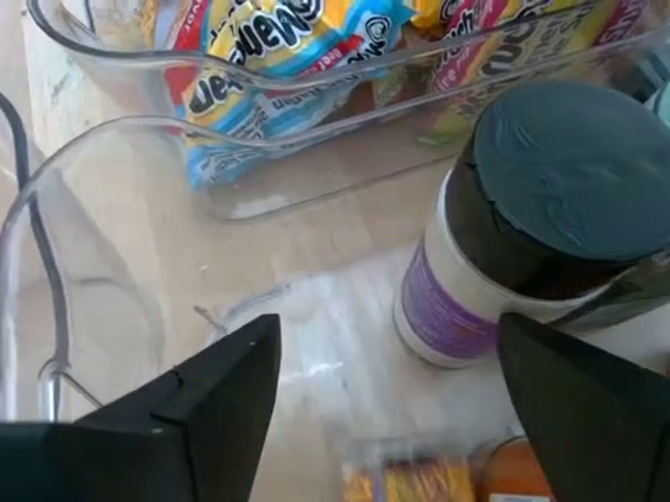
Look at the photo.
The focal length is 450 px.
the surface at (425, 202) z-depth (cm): 19.1
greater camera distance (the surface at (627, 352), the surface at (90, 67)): surface at (90, 67)
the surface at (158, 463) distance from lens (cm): 5.2
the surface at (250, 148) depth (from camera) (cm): 19.1
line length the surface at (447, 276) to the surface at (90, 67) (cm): 19.3
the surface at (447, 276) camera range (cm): 11.0
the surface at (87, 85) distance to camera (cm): 20.5
